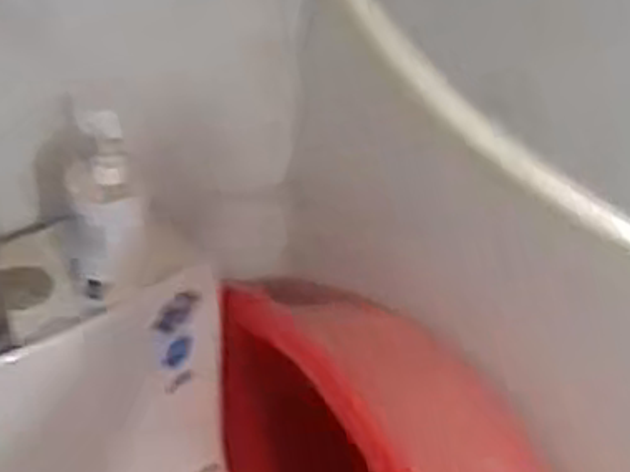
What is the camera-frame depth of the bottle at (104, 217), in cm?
98.7
